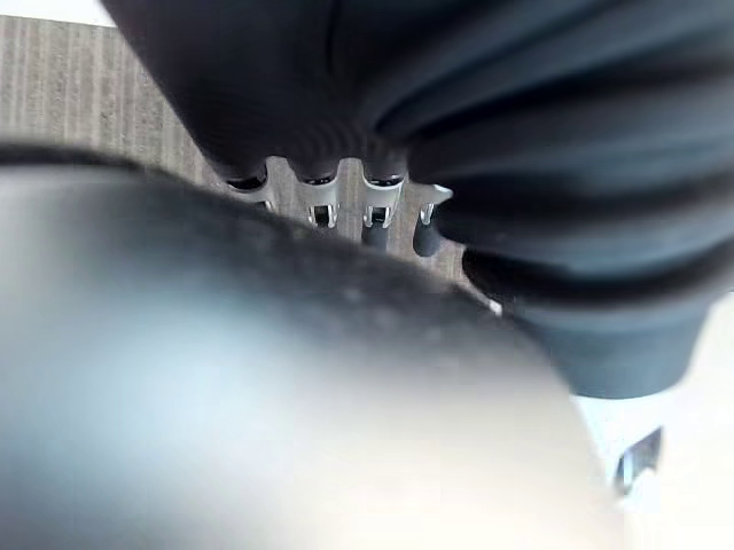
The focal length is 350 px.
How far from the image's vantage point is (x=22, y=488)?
2.8 centimetres

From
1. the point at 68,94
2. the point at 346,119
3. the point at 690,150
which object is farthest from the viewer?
the point at 68,94

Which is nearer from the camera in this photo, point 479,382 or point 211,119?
point 479,382

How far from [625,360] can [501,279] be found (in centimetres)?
2.9

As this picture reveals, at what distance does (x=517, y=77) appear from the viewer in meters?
0.057

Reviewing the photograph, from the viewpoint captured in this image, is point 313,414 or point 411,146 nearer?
point 313,414

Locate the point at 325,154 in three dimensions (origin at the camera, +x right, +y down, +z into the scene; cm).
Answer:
(-1.2, -3.1, 8.1)

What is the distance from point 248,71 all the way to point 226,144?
0.90 inches

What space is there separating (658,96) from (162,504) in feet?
0.216

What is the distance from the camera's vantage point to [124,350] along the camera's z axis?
0.026 m

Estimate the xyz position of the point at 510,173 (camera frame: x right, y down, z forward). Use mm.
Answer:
(25, -21, 65)

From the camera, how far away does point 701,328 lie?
0.216 ft

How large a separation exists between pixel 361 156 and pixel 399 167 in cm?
1.1

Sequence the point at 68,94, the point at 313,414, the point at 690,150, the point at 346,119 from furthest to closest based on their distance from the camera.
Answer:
the point at 68,94 → the point at 346,119 → the point at 690,150 → the point at 313,414

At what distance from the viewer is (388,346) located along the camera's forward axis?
0.136 ft

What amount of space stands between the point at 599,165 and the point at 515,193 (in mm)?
20

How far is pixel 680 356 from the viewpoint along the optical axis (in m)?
0.071

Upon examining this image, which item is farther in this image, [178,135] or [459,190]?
[178,135]

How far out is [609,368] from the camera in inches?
2.15

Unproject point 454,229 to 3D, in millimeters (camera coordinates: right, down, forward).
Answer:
(19, -14, 85)

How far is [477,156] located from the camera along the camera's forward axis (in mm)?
68

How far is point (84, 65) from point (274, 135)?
2.343ft

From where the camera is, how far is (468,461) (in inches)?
1.28
